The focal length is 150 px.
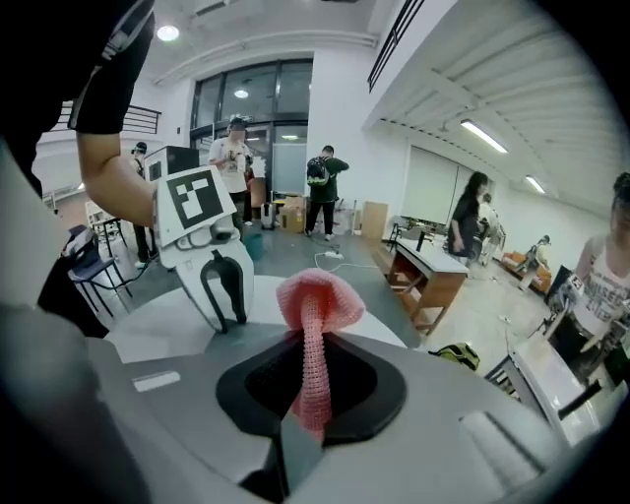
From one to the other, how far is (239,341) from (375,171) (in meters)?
3.957

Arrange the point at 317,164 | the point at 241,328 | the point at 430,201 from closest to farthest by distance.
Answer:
the point at 241,328, the point at 317,164, the point at 430,201

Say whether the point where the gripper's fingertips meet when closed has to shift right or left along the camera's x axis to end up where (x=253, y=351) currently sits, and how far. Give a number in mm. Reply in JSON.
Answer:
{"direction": "left", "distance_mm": 24}

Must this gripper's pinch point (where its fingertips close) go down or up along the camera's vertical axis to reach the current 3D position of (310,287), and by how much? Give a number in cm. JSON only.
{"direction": "up", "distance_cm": 2.9}

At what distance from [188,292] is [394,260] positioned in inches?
69.88

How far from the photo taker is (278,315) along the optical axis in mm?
225

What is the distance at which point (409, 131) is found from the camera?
8.830 feet

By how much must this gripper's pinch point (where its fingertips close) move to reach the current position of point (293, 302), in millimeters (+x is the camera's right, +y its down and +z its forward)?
(-9, -16, 4)

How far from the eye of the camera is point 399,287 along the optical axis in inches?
66.90

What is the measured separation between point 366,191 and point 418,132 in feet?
7.308

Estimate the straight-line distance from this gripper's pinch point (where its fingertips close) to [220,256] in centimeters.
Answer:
14.7

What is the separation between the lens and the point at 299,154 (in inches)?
129.58

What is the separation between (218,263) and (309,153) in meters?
3.839

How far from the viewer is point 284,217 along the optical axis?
3010mm

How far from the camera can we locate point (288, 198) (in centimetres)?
309.2

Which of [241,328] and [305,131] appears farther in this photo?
[305,131]

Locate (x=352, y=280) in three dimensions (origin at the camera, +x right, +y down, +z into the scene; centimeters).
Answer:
(46.4, 30.2, 174.7)

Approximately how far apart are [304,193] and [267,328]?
3.715m

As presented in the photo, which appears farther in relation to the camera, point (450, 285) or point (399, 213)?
point (399, 213)

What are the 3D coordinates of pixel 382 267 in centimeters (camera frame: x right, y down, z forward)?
(103.2, 18.5, 213.4)

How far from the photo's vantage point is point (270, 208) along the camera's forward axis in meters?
3.052

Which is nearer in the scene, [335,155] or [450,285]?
[450,285]

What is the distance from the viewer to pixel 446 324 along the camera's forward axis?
1341 millimetres

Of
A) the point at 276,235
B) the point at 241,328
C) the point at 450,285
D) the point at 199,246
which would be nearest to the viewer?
the point at 199,246

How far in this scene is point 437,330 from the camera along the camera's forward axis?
127.8cm

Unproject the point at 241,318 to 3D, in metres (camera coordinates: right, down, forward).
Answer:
(-0.104, 0.091, 0.191)

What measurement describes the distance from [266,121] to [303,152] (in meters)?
1.330
